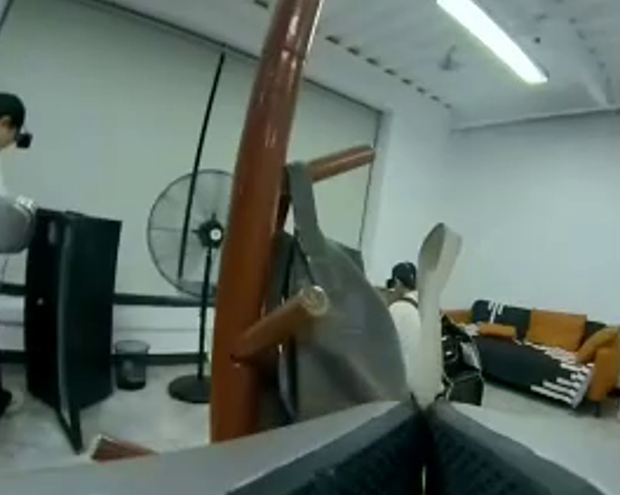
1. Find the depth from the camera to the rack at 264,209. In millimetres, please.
264 millimetres
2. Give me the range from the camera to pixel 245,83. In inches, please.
154.4 inches
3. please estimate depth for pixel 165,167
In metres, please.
3.706 metres
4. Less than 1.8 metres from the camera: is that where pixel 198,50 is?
No
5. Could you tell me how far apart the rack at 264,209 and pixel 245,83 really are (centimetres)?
413.7 centimetres
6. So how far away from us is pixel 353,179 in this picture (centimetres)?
481.7 centimetres
